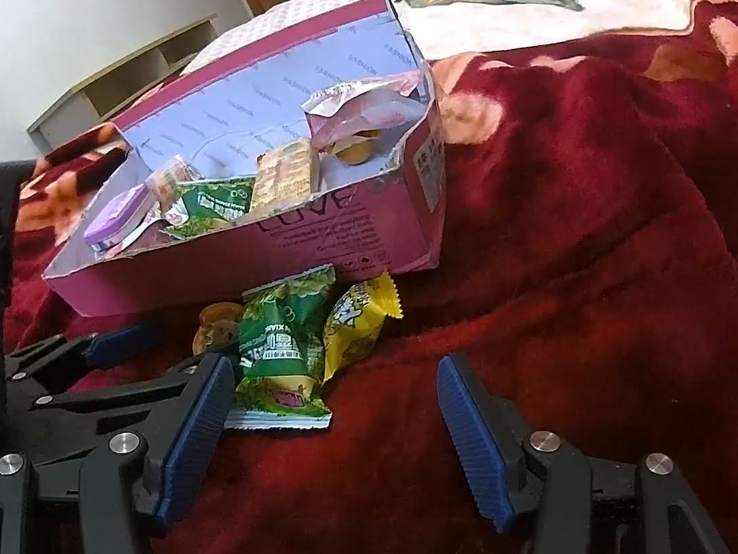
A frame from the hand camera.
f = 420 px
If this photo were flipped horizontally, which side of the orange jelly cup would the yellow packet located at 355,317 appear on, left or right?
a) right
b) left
b
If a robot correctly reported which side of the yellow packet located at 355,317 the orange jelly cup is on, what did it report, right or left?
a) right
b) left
b
